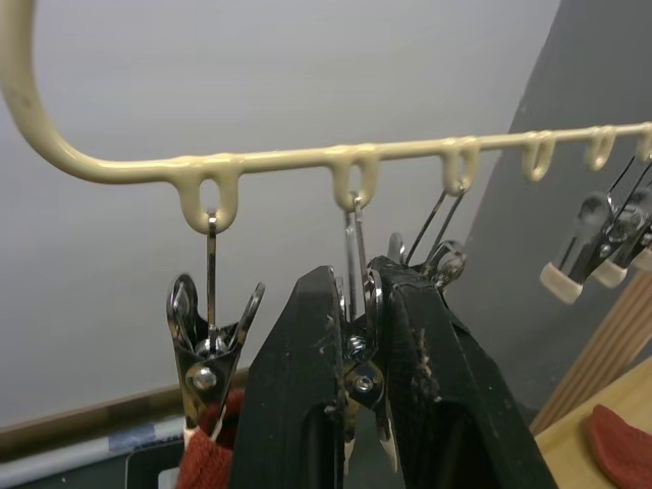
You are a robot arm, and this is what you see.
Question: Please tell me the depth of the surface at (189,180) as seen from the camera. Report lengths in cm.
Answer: 9.9 centimetres

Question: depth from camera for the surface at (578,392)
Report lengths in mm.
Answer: 520 millimetres

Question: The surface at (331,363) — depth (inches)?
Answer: 2.5 inches

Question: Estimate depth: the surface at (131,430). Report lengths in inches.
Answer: 35.6 inches

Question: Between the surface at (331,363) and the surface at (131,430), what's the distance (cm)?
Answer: 103.4 centimetres

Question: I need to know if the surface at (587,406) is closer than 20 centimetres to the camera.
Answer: no

